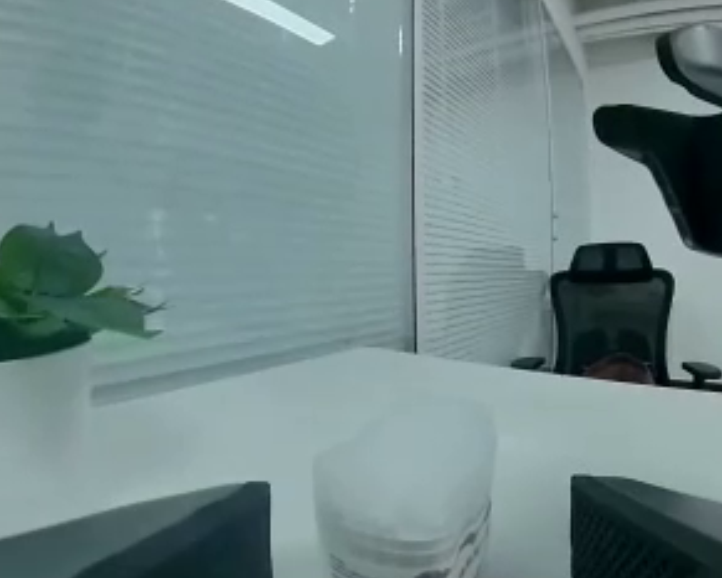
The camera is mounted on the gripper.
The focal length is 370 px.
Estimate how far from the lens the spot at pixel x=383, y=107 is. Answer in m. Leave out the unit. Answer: 0.676
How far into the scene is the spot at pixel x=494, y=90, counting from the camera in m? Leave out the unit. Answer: 1.032
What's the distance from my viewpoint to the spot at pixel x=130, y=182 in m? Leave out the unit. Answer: 0.390
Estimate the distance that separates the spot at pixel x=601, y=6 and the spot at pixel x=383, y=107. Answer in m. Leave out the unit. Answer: 2.681
